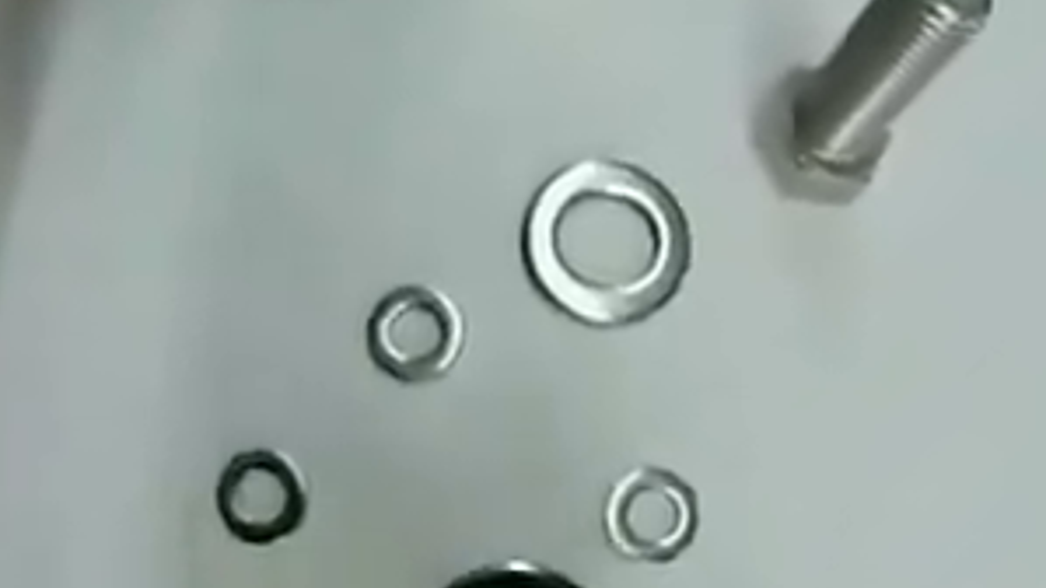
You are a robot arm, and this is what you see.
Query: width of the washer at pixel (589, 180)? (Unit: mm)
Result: 36 millimetres.
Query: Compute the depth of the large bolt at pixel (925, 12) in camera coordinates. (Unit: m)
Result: 0.099 metres.
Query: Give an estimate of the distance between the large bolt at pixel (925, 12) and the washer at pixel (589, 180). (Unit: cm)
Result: 8.2 centimetres.
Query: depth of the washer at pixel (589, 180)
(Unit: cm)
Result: 16.0 centimetres.
